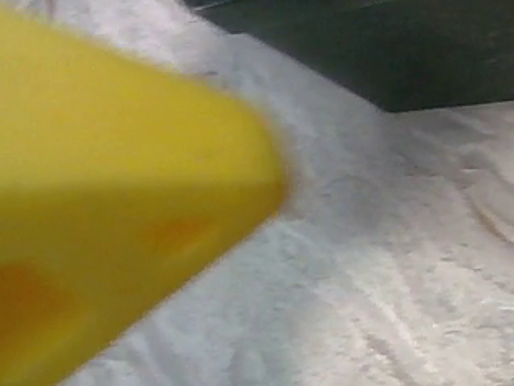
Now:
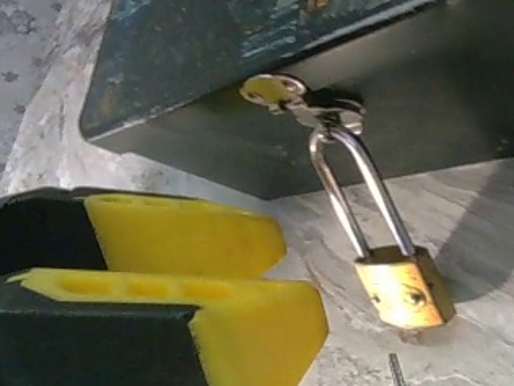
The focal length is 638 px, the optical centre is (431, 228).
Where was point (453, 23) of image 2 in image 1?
out of view
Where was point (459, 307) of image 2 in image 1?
out of view
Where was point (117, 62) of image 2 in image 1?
out of view
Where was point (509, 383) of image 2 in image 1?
out of view
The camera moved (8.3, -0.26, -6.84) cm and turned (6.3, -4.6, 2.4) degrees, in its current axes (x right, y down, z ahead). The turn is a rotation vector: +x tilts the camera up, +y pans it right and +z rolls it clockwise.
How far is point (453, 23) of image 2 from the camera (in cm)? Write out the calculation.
Match in image 1: out of view, so can't triangulate
Estimated depth ~ 14.1 cm
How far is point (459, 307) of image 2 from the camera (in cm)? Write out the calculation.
Match in image 1: out of view, so can't triangulate
Estimated depth ~ 21.7 cm
